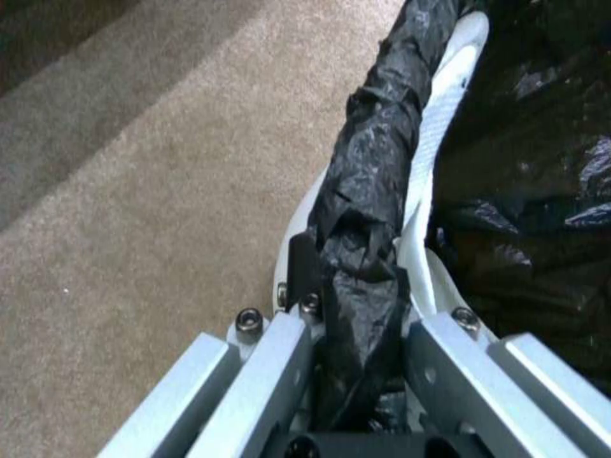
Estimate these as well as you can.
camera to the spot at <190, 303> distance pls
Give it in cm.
36.6

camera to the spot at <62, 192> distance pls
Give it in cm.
37.3

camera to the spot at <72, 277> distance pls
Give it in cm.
34.8

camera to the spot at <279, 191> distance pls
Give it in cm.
43.2

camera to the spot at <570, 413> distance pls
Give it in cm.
6.4

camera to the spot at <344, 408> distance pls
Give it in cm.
8.3

